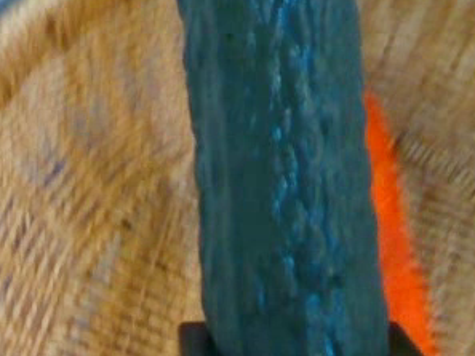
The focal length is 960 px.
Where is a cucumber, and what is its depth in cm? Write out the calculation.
Pixel: (275, 149)
Opposite edges: (197, 181), (369, 164)
Apparent size = sqrt((369 - 197)^2 + (181 - 164)^2) = 173 px
True size ≈ 2.8 cm
Distance from the camera = focal length * true size / apparent size = 960 * 2.8 / 173 = 15.5 cm
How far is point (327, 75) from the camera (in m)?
0.15
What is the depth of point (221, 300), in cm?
15.9
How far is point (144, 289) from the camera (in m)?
0.34
